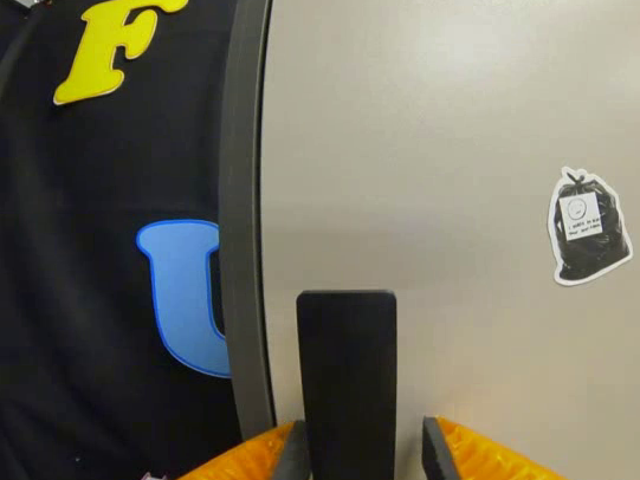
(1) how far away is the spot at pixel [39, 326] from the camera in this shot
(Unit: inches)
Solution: Roughly 23.9in.
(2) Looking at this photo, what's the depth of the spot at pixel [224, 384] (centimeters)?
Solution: Roughly 60.8cm.
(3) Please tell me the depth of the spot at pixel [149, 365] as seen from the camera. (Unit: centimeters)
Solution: Roughly 61.2cm.
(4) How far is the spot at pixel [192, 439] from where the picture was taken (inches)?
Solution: Roughly 24.1in.
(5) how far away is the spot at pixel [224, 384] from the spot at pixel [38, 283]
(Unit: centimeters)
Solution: Roughly 43.2cm.
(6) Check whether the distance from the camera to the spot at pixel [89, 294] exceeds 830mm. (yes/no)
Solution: No.
